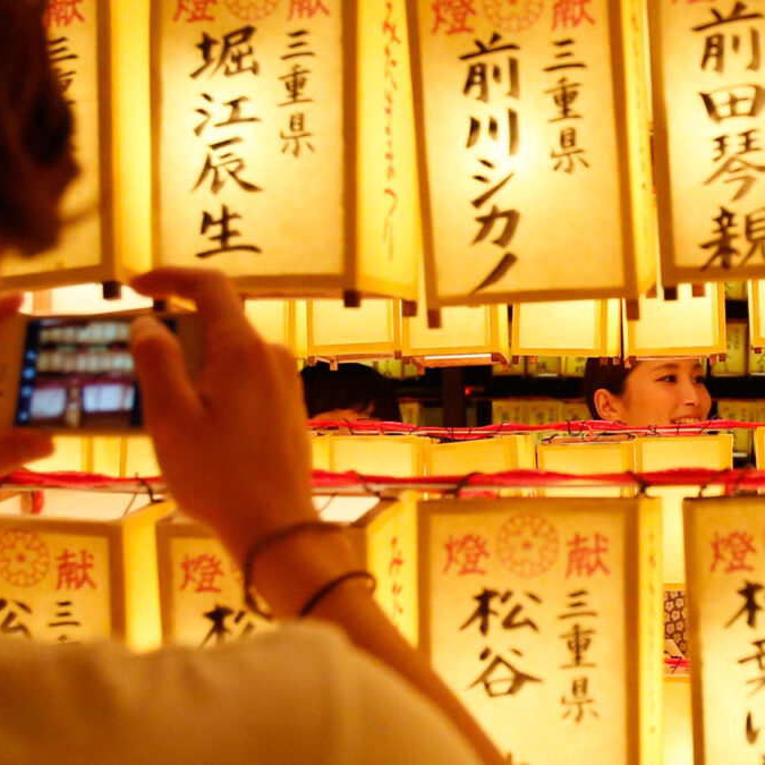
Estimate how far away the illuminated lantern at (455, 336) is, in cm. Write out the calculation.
Edges: (400, 338), (508, 333)
True size ≈ 36.6 cm
Size in the image = sqrt((508 - 400)^2 + (338 - 333)^2) = 108 px
Focal length ≈ 840 px
Distance = focal length * true size / size in the image = 840 * 36.6 / 108 = 284.7 cm
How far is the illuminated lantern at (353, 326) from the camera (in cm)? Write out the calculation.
Edges: (307, 330), (398, 329)
True size ≈ 33.7 cm
Size in the image = sqrt((398 - 307)^2 + (330 - 329)^2) = 91 px
Distance = focal length * true size / size in the image = 840 * 33.7 / 91 = 311.1 cm
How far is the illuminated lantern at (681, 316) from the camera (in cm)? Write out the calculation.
Edges: (624, 323), (724, 323)
True size ≈ 37.2 cm
Size in the image = 724 - 624 = 100 px
Distance = focal length * true size / size in the image = 840 * 37.2 / 100 = 312.5 cm
